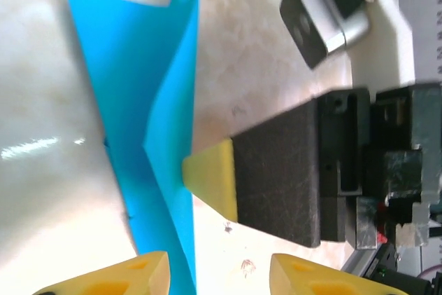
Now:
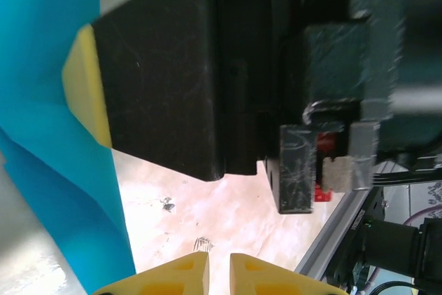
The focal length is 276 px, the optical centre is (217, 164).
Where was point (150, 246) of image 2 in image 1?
[211, 260]
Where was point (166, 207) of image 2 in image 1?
[226, 229]
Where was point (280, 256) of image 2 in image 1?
hidden
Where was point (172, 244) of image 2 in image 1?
[226, 262]
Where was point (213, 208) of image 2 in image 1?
[258, 236]
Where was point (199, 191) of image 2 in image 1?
hidden
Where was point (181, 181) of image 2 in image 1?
hidden
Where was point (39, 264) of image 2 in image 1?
hidden
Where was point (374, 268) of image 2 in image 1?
out of view
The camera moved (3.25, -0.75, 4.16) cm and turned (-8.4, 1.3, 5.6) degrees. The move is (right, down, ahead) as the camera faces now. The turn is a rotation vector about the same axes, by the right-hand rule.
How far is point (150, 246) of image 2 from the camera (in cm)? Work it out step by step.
In image 1: (211, 260)
Lens distortion: small
With the camera's turn undone = (211, 260) rotated by (8.4, -1.3, -5.6) degrees = (212, 217)
Parallax in x = 212 - 150 = 62 px
Pixels from centre = 212 - 217 = -5 px
Depth = (focal length · move right - pixels from centre · move ahead) / parallax = (276 · 3.25 - (-5) · 4.16) / 62 = (897 - (-20.8)) / 62 = 917.8 / 62 = 14.8 cm
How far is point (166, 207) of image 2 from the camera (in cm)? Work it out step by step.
In image 1: (226, 229)
Lens distortion: small
With the camera's turn undone = (226, 229) rotated by (8.4, -1.3, -5.6) degrees = (224, 187)
Parallax in x = 224 - 166 = 58 px
Pixels from centre = 224 - 217 = 7 px
Depth = (focal length · move right - pixels from centre · move ahead) / parallax = (276 · 3.25 - 7 · 4.16) / 58 = (897 - 29.12) / 58 = 867.88 / 58 = 15.0 cm
